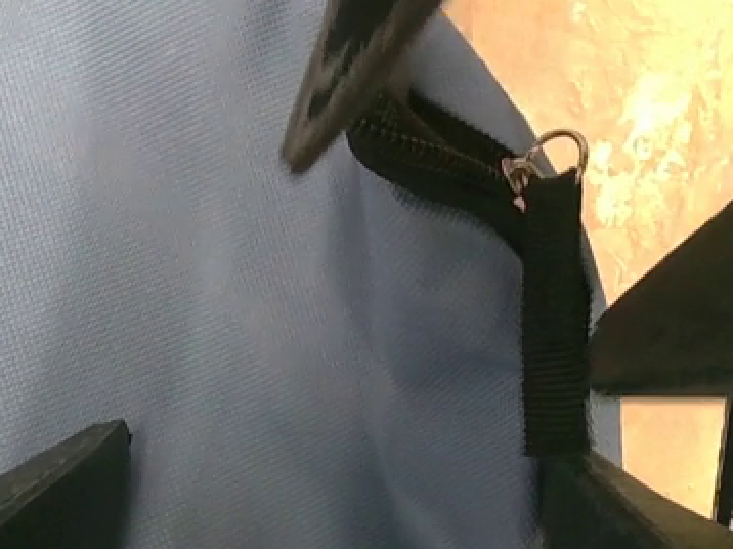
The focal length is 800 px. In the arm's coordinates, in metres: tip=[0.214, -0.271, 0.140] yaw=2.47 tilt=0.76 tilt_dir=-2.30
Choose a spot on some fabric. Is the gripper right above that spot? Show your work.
Fabric: at (7, 220)
Going straight down, the gripper lands at: (328, 433)
Gap right in the image: about -0.061 m
Gap up in the image: about 0.042 m
Image right, in the arm's axes = (cos(yaw), sin(yaw)) = (cos(2.47), sin(2.47)) = (-0.783, 0.622)
Image up, in the arm's axes = (-sin(yaw), cos(yaw)) = (-0.622, -0.783)
Move = gap right * image right + gap up * image up = -0.061 * (-0.783, 0.622) + 0.042 * (-0.622, -0.783) = (0.022, -0.071) m
New position = tip + move = (0.214, -0.271) + (0.022, -0.071) = (0.236, -0.342) m
Distance to move = sqrt(0.022^2 + (-0.071)^2) = 0.074 m
Lined up (within 0.02 m)? 0.074 >= 0.02, so no
